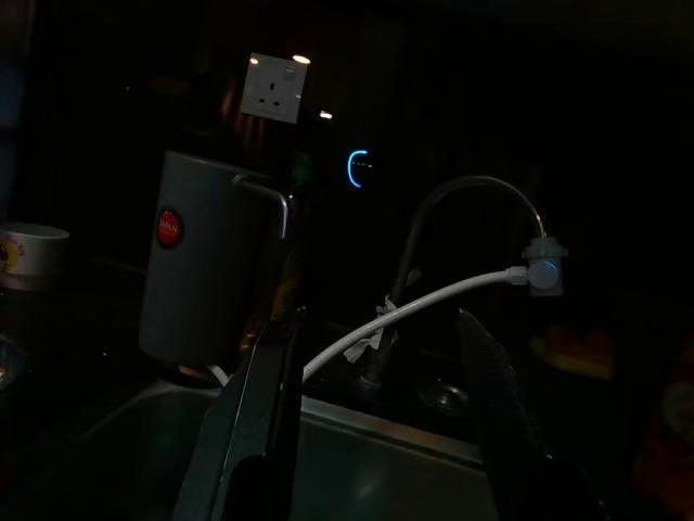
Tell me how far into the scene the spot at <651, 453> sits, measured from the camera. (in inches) around 18.4 inches
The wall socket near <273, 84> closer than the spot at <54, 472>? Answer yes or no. no
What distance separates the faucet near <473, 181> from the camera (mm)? around 496 millimeters
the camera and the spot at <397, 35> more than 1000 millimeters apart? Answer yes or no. no
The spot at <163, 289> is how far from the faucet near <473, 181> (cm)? around 36.9 centimeters
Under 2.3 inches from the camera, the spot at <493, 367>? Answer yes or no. no
